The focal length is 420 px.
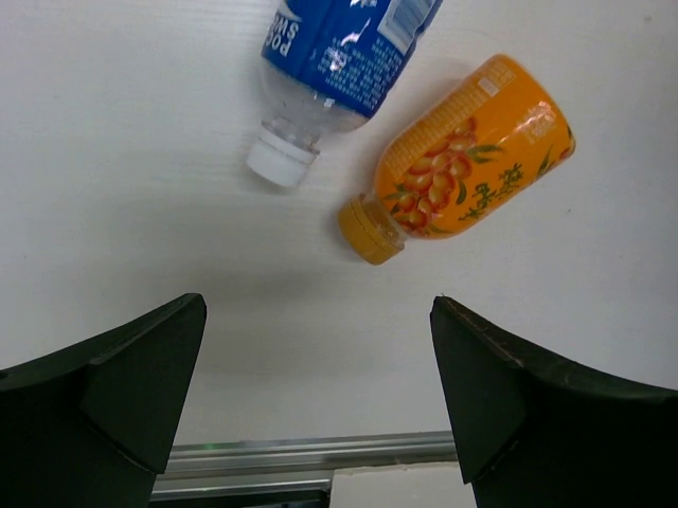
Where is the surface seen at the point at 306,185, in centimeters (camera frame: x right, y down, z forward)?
(-1.4, -4.3, 24.5)

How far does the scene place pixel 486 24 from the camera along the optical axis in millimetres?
229

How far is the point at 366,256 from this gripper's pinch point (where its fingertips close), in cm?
8.4

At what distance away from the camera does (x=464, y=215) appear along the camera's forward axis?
20.2 cm

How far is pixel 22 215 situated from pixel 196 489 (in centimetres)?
22.9

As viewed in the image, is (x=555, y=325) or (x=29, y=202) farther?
(x=555, y=325)

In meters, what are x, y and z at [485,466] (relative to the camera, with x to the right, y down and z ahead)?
(0.036, 0.049, 0.097)

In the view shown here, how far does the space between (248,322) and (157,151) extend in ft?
0.384

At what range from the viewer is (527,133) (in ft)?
0.593

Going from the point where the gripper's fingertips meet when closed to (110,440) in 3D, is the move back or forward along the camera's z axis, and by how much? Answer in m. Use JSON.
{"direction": "back", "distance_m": 0.059}

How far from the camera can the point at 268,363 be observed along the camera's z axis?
0.934ft

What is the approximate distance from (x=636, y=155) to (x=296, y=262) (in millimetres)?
235

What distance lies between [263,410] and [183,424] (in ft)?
0.185

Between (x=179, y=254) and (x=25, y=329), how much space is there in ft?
0.344

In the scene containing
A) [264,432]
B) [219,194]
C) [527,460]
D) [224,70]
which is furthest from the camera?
[264,432]

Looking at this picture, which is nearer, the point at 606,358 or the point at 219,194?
the point at 219,194

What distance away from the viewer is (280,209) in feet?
0.813

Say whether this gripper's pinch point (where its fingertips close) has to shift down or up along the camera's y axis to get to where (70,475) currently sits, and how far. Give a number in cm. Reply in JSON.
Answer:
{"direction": "down", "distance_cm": 2.4}

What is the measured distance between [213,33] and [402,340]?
0.222 meters

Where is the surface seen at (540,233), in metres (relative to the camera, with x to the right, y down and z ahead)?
(0.143, -0.017, 0.282)

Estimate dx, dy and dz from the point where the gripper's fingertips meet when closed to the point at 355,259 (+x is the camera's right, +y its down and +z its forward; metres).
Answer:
(0.021, -0.016, 0.118)

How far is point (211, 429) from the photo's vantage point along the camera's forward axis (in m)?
0.297

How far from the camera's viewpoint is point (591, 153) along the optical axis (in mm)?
267

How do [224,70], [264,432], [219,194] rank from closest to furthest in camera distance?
[224,70]
[219,194]
[264,432]

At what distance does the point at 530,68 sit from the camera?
0.792 ft

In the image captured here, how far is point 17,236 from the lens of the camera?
0.230m

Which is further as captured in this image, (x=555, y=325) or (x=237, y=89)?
(x=555, y=325)
